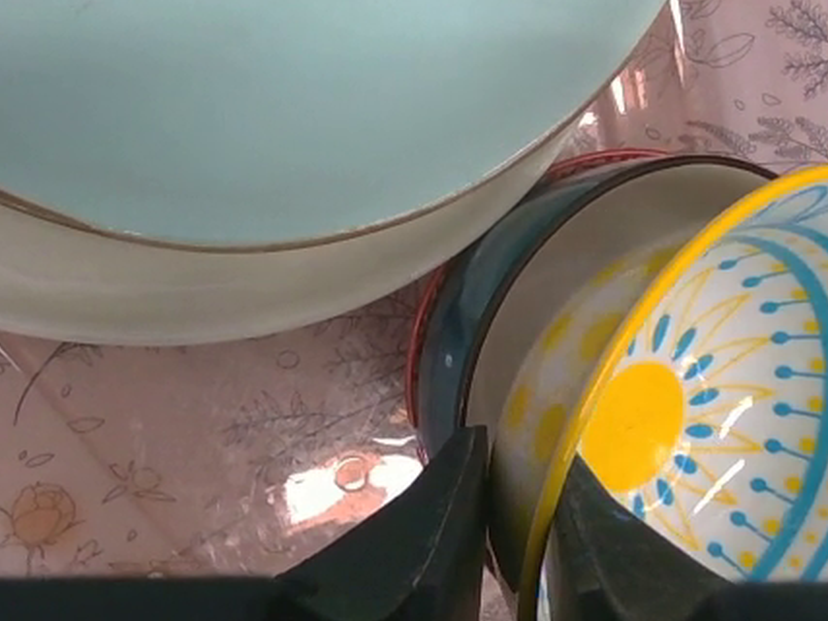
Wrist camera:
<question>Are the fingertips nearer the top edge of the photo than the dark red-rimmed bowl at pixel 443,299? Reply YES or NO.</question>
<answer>NO.</answer>
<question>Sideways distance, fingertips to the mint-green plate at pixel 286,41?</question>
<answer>Left: 4.2 cm.</answer>
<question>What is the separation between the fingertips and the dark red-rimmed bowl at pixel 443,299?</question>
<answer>4.6 cm.</answer>
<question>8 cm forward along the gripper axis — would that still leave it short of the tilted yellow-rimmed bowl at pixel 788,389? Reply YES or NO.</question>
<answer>NO.</answer>
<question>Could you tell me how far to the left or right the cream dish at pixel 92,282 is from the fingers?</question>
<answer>Left: 8.5 cm.</answer>
